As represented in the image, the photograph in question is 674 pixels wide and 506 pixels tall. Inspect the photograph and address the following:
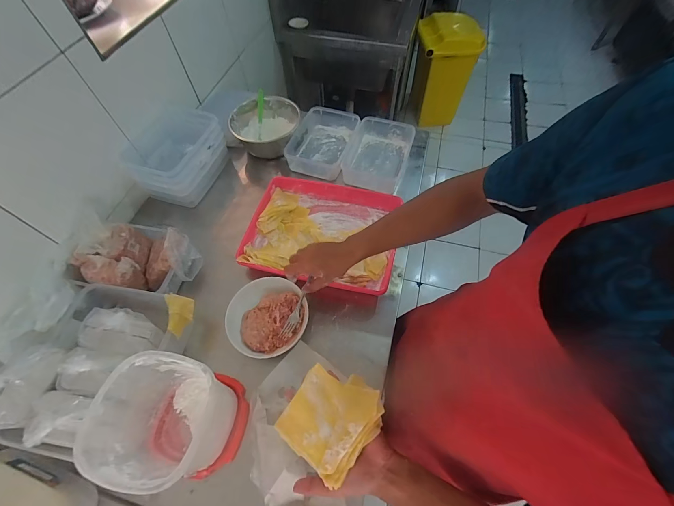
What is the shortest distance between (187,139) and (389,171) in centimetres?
59.2

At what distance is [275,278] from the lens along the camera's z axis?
2.191ft

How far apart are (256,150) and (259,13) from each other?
2.396 ft

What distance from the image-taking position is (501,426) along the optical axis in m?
0.266

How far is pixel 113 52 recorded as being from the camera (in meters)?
0.682

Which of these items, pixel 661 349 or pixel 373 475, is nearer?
pixel 661 349

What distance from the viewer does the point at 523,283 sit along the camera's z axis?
23.6 centimetres

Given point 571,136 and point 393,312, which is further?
point 393,312

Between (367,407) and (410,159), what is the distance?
0.734m

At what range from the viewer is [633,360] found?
175 millimetres

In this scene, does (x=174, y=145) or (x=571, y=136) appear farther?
(x=174, y=145)

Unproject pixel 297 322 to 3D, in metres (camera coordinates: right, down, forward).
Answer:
(-0.084, 0.146, 0.631)

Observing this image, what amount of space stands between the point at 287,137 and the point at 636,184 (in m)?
0.829

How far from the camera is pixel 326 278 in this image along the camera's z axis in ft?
1.815

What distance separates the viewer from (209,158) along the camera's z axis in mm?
825

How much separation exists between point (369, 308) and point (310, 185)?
36.3 centimetres

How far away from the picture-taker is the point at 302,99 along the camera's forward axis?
1736 mm

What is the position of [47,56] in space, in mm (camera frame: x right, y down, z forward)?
(-547, -370, 566)

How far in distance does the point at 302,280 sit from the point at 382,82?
50.14 inches

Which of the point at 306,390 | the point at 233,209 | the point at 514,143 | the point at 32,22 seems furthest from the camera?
the point at 514,143

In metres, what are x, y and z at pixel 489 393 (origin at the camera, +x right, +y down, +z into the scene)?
(0.145, 0.133, 0.285)

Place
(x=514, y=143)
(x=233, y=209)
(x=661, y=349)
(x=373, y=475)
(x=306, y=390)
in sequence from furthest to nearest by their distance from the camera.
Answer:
(x=514, y=143)
(x=233, y=209)
(x=306, y=390)
(x=373, y=475)
(x=661, y=349)

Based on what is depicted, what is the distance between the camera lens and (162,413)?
572 millimetres
